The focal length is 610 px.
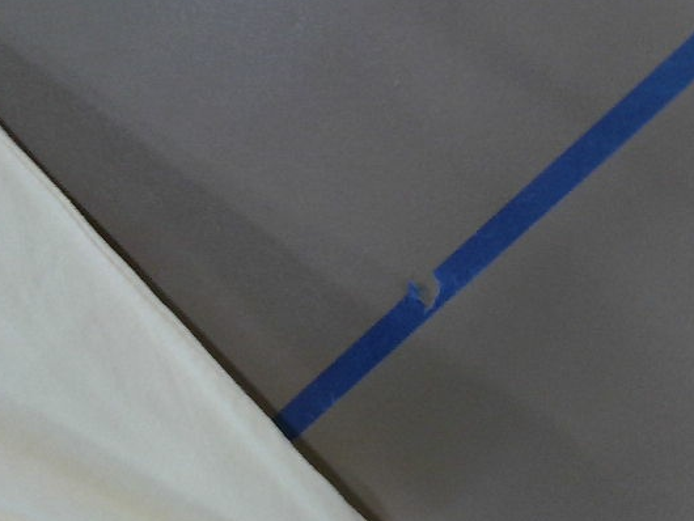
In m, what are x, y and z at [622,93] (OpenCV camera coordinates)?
(0.083, -0.050, 0.183)

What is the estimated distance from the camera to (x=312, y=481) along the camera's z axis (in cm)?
18.7

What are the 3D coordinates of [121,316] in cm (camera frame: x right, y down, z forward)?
(-7.6, 1.9, 20.3)

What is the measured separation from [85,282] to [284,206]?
0.073 metres

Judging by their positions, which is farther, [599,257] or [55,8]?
[55,8]

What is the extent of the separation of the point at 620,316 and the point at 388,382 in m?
0.074

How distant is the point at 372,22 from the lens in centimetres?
19.4

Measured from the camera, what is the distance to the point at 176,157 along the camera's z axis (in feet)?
0.672

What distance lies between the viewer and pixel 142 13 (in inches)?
8.09

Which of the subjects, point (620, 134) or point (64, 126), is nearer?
point (620, 134)

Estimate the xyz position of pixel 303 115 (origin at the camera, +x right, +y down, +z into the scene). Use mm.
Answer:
(-14, -47, 198)

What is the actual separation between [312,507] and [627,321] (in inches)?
4.40

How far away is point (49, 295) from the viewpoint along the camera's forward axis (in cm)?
20.7

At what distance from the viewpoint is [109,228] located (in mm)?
208

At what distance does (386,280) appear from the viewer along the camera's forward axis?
195mm

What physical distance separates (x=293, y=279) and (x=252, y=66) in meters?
0.072

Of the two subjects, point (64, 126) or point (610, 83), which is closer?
point (610, 83)

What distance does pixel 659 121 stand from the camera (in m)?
0.182

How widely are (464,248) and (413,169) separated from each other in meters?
0.030

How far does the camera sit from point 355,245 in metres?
0.196

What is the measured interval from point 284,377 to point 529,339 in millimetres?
80
